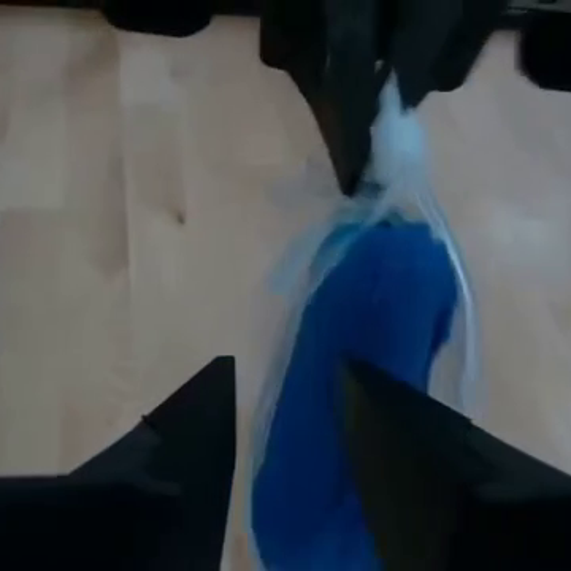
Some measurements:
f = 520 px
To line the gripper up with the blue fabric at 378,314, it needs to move 20mm to the right.
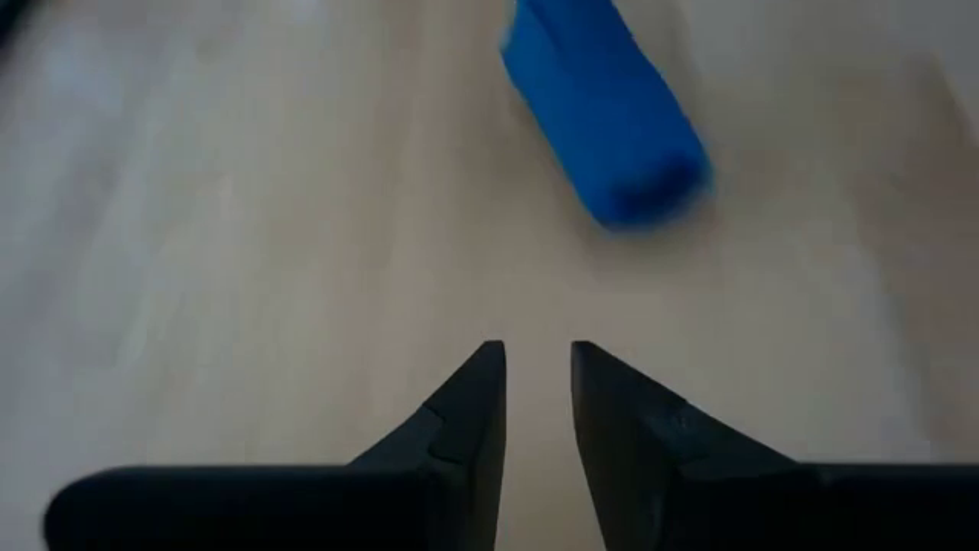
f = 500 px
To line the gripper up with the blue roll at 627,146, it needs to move 35mm to the right.
